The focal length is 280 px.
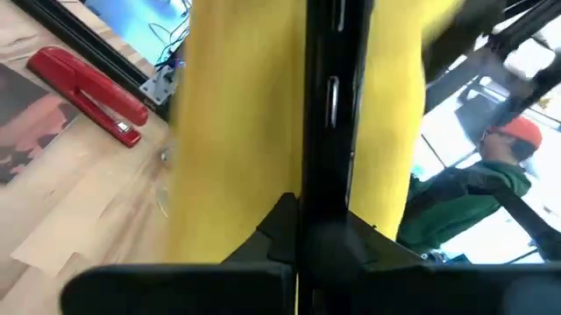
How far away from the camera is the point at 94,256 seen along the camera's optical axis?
0.336 metres

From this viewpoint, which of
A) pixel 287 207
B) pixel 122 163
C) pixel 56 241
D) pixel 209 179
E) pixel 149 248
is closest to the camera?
pixel 287 207

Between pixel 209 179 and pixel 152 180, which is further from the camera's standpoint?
pixel 152 180

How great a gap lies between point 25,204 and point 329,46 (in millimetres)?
396

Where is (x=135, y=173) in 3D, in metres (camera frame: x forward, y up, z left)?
(0.473, -0.021, 0.247)

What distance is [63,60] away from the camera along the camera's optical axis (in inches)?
17.43

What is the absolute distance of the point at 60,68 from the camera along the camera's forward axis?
43.9cm

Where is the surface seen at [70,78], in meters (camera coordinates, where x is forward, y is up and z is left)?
(0.445, 0.131, 0.336)

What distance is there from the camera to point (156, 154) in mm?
547

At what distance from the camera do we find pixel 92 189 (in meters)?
0.392

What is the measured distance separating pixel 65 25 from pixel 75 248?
1.552 feet

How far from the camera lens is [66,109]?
425mm

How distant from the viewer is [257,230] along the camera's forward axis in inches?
2.94

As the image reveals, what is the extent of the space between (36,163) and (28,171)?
0.052ft

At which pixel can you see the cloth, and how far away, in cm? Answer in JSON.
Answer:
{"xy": [237, 131], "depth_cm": 12.5}

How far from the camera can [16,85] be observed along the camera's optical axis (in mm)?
387

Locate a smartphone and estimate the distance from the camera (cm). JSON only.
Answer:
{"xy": [326, 206], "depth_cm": 8.2}

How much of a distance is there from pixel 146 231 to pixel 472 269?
0.451 metres

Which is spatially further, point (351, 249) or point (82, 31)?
point (82, 31)
